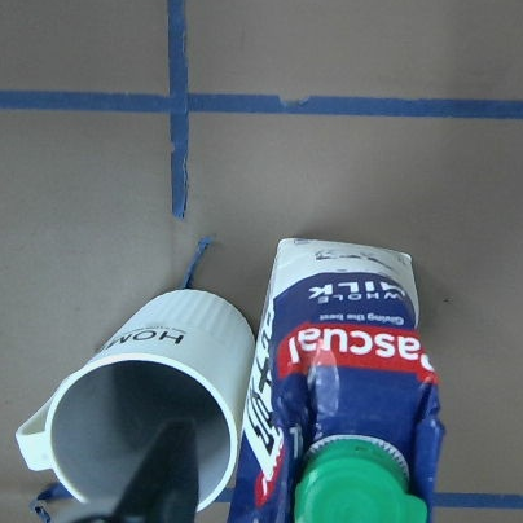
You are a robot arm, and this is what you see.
1. what's the side-to-side gap from the fingers to the cup
A) left by 0.077m B) right by 0.077m
A
2. What advance is still needed to bring the fingertips level with the cup?
A) 0.094m B) 0.021m C) 0.010m D) 0.044m
A
